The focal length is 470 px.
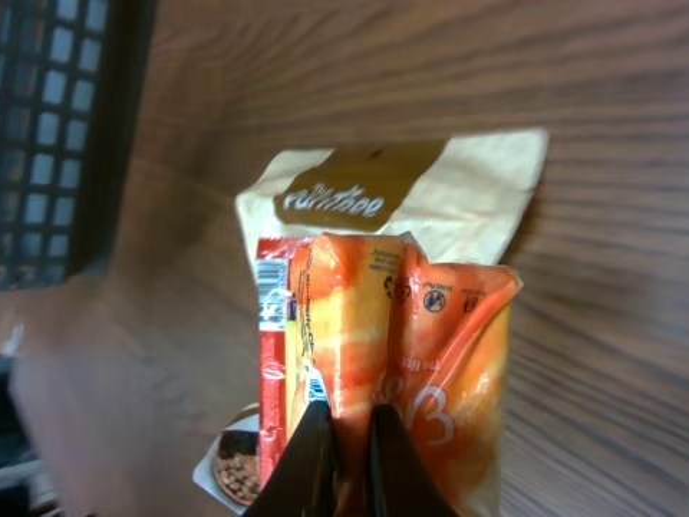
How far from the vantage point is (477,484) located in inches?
3.75

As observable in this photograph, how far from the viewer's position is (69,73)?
1.388 feet

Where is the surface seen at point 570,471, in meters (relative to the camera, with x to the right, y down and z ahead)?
(0.082, 0.077, 0.165)

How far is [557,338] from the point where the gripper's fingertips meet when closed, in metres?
0.109

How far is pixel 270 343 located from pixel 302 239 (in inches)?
1.94

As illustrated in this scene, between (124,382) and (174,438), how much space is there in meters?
0.111

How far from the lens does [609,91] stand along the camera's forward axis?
165mm

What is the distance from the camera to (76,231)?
0.464 metres

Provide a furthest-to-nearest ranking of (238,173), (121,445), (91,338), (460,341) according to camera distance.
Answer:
(91,338)
(121,445)
(238,173)
(460,341)

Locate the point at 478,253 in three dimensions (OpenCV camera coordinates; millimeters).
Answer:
(51, -2, 175)

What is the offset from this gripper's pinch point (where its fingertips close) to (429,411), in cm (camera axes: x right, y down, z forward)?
(1.4, -0.4, -0.1)

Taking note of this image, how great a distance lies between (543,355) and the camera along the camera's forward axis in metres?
0.175

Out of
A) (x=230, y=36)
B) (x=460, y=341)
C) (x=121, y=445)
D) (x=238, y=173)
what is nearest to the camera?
(x=460, y=341)

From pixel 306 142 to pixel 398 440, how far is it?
0.235m

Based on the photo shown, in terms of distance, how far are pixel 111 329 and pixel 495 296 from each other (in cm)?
48.1

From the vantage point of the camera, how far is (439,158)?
0.665 feet

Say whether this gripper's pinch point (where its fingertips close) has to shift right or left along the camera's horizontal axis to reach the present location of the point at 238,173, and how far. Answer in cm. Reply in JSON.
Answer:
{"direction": "left", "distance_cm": 7.8}

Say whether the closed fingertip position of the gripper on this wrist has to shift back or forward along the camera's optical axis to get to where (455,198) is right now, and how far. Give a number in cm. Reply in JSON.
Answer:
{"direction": "forward", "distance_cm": 8.3}

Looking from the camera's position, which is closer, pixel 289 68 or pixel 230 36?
pixel 289 68

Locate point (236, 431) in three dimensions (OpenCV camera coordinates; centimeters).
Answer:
(-5.8, 9.3, 25.3)

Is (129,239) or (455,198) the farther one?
(129,239)

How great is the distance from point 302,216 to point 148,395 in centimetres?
29.1

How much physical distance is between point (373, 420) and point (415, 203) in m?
0.113

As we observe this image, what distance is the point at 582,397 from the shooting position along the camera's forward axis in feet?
0.538

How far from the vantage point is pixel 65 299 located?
60.5cm

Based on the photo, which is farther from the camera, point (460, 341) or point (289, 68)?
point (289, 68)

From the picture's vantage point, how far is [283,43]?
1.017 feet
